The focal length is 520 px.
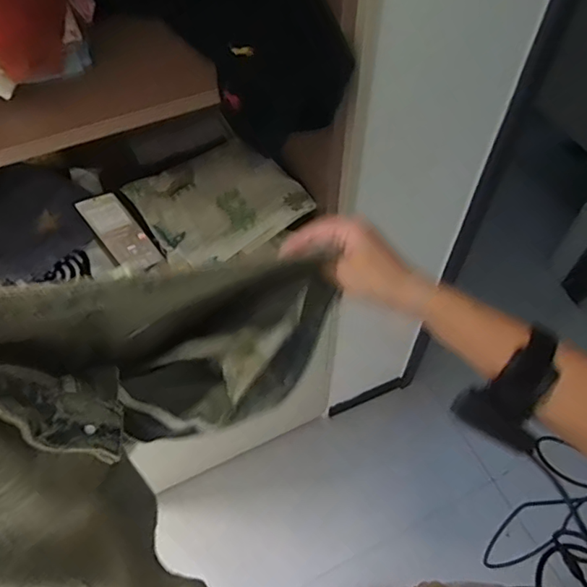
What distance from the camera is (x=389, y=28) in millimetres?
1040

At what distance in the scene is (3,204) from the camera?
873mm

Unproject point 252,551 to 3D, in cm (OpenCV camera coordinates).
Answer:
(-12.0, 75.8, 153.6)

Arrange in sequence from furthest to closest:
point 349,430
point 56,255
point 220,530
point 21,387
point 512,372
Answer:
point 349,430
point 220,530
point 56,255
point 512,372
point 21,387

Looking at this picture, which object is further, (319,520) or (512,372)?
(319,520)

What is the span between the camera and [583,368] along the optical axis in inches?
16.39

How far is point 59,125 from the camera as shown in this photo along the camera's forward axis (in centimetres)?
63.6

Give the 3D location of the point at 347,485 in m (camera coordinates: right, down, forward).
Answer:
(0.173, 0.617, 1.679)

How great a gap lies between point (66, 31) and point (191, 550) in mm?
1340

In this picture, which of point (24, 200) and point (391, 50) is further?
point (391, 50)

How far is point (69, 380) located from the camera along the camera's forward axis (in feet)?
1.196

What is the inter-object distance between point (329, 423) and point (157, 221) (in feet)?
3.359

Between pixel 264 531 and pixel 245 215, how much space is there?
1.108 metres

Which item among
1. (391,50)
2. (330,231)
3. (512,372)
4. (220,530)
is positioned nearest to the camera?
(512,372)

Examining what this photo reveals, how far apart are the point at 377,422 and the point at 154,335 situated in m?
1.308

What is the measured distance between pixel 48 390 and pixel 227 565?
1.358m

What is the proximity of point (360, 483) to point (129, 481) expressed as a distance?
1258 mm

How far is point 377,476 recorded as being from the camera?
1.691 metres

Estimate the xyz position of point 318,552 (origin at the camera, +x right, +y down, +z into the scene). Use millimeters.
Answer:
(76, 795, 1601)

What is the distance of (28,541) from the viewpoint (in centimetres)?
33.6

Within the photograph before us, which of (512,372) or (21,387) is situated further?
(512,372)

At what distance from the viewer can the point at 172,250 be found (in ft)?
2.794

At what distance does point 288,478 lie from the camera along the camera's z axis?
5.385 feet
